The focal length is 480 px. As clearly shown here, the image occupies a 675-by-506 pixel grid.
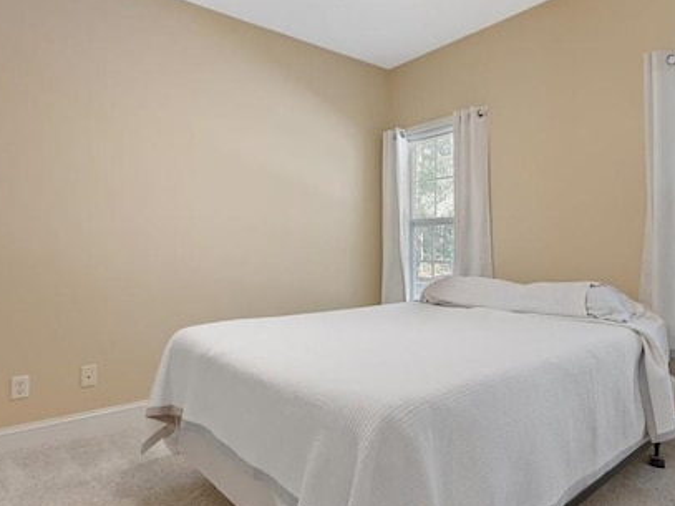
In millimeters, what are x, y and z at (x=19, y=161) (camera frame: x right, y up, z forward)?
(-1649, 484, 2775)

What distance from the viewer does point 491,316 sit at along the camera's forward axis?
253cm

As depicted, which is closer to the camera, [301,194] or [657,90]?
[657,90]

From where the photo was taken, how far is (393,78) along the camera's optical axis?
167 inches

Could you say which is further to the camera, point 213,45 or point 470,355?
point 213,45

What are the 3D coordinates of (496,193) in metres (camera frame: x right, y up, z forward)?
(1.14, 0.42, 3.29)

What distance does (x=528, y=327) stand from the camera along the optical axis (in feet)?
7.03

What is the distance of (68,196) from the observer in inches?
115

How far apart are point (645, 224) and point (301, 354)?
6.45 ft

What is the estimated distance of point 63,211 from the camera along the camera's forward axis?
2.89 m

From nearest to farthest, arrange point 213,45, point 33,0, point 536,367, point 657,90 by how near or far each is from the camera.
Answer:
point 536,367 → point 657,90 → point 33,0 → point 213,45

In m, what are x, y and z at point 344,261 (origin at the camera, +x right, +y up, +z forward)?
(0.07, -0.07, 4.01)

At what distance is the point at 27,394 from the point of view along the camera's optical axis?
281cm

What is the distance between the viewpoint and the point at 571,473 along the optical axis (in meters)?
1.55

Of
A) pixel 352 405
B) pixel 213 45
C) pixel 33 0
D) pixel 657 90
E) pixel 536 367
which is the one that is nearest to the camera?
pixel 352 405

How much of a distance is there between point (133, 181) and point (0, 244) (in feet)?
2.39

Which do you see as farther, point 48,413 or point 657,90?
point 48,413

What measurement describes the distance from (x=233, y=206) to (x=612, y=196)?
8.05 ft

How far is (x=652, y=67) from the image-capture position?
7.70 ft

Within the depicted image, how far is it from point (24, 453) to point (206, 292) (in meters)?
1.23

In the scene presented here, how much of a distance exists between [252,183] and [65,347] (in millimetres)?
1499

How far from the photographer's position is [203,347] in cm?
203

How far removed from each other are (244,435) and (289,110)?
8.71 ft
